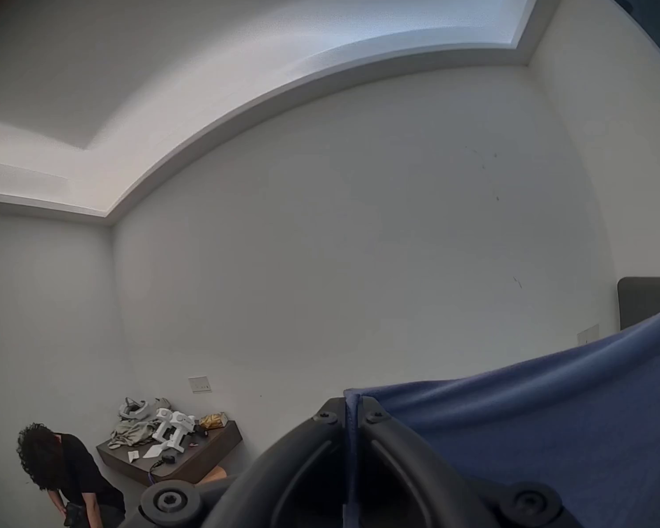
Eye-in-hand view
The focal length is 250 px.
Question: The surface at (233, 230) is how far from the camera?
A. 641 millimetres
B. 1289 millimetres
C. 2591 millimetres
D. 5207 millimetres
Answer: B.

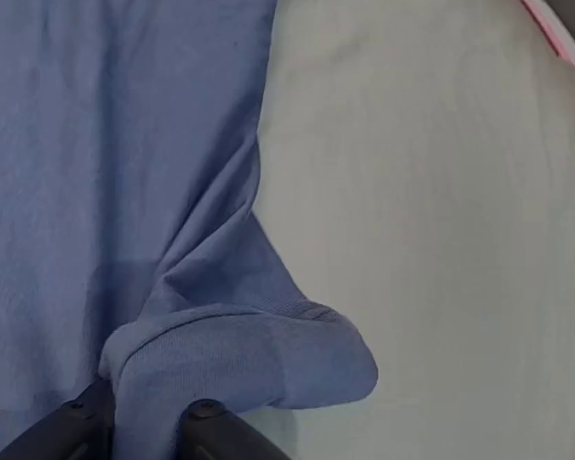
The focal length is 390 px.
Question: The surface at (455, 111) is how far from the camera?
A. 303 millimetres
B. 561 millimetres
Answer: A.

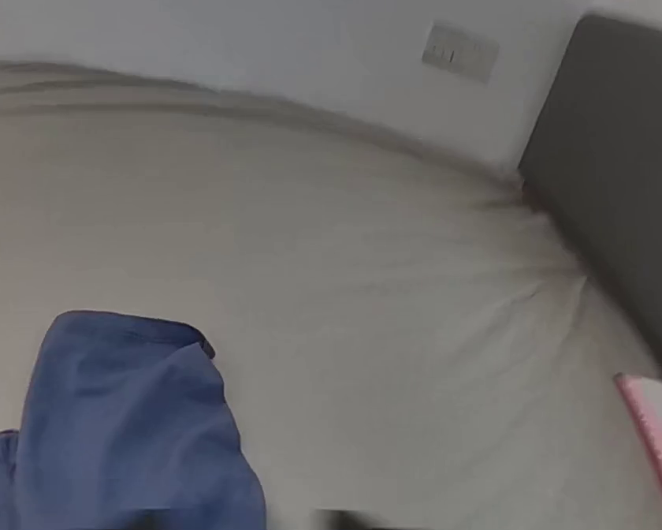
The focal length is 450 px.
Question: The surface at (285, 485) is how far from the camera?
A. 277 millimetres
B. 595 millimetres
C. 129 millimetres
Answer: A.

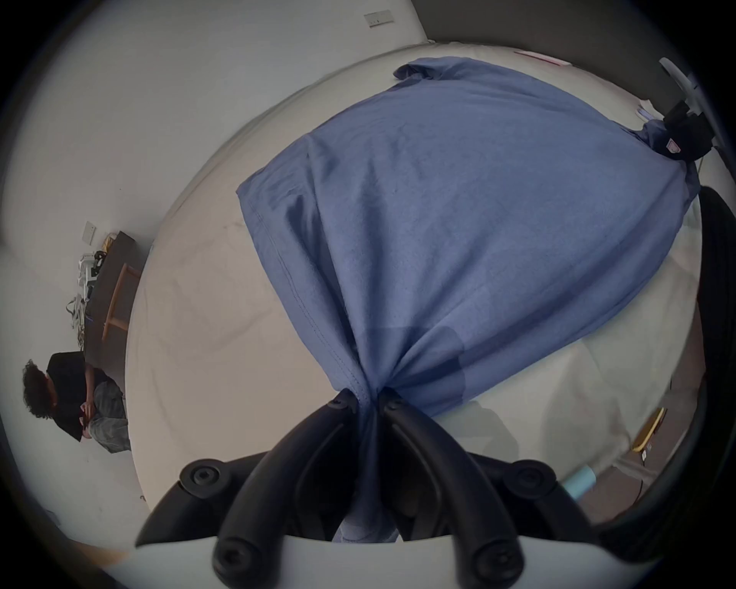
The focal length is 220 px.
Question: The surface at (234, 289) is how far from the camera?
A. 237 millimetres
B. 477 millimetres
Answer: A.

